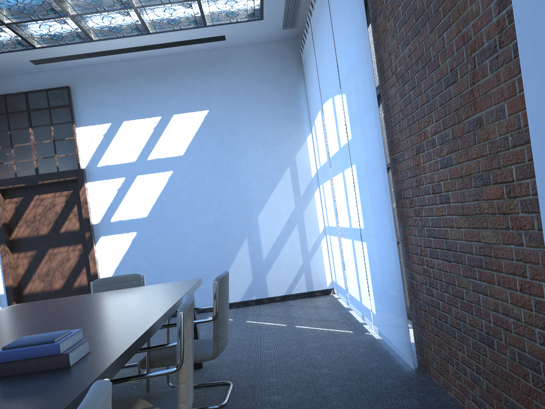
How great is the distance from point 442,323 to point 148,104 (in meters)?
5.76

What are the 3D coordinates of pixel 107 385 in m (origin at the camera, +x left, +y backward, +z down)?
(0.41, -1.17, 0.40)

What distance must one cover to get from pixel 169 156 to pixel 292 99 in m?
2.09

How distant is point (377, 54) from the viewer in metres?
3.54

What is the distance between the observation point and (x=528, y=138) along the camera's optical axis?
1776 millimetres

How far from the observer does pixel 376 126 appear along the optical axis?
3.58 meters

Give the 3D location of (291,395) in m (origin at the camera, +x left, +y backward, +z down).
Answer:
(-0.14, -3.38, 1.24)

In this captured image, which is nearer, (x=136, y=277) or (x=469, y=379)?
(x=469, y=379)

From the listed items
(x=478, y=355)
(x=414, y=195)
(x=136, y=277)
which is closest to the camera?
(x=478, y=355)

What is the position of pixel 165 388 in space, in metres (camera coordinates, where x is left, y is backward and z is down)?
(0.89, -3.93, 1.38)

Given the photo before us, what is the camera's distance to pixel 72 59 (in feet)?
25.2

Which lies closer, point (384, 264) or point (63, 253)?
point (384, 264)

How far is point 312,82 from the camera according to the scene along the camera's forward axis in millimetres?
6515

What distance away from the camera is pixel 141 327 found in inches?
95.5

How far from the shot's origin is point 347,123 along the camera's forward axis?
15.0 feet

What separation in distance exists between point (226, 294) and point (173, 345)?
848 mm

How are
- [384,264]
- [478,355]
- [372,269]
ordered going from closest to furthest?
1. [478,355]
2. [384,264]
3. [372,269]

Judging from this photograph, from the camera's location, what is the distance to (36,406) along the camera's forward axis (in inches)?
55.7

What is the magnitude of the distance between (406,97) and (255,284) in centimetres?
473

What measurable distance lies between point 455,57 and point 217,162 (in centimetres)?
528

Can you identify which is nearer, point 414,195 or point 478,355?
point 478,355

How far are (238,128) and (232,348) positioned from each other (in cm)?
363

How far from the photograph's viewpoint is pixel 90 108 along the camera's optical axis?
23.7ft
